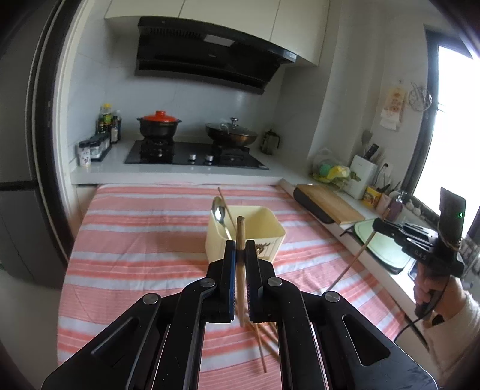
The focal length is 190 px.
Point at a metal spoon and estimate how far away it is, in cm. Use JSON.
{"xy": [218, 212], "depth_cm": 42.4}
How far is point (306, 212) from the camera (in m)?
0.780
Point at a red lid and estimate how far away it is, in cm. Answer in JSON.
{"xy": [160, 117], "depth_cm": 80.8}
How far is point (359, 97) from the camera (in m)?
0.823
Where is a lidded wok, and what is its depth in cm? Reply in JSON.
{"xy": [231, 133], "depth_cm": 90.0}
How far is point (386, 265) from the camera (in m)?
0.438
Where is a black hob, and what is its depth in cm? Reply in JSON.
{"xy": [192, 155], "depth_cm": 84.8}
